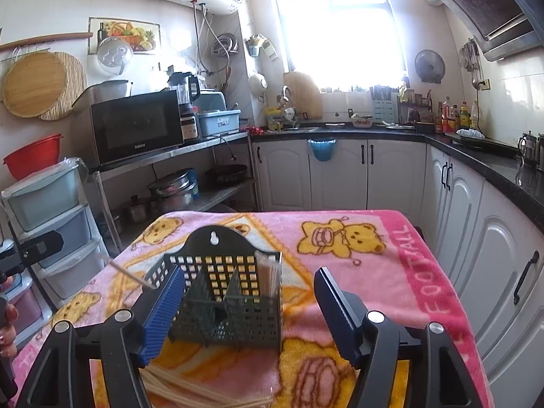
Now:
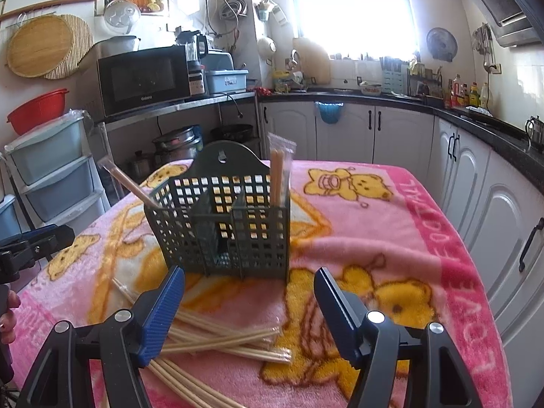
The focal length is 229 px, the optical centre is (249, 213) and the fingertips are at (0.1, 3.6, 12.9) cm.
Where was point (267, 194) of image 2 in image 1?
[258, 272]
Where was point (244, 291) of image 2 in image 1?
[240, 361]
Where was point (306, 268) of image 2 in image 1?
[298, 338]
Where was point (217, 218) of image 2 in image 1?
[212, 303]
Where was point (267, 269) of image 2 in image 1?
[261, 340]
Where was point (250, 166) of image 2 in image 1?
[241, 248]
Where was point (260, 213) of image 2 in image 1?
[253, 291]
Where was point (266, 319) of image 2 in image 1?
[262, 388]
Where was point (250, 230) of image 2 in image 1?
[243, 303]
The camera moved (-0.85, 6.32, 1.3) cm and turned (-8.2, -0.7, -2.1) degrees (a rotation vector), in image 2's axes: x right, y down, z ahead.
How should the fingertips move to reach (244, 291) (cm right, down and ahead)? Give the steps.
Same point in image 1: (240, 361)
Lens distortion: too large to triangulate
Depth ≈ 27.7 cm
Right of the camera ≈ -0.6 cm
Down from the camera ≈ 9.8 cm
From the fingertips = (right, down, depth) − fingertips = (-0.6, 9.8, 27.7) − (0.1, 3.6, 12.9) = (-0.7, 6.2, 14.8) cm
Between the fingers? no
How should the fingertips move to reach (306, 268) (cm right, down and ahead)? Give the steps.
Same point in image 1: (298, 338)
Lens distortion: too large to triangulate
Depth ≈ 29.6 cm
Right of the camera ≈ 7.8 cm
Down from the camera ≈ 7.5 cm
From the fingertips = (right, down, depth) − fingertips = (7.8, 7.5, 29.6) − (0.1, 3.6, 12.9) = (7.7, 3.9, 16.7) cm
Between the fingers? no
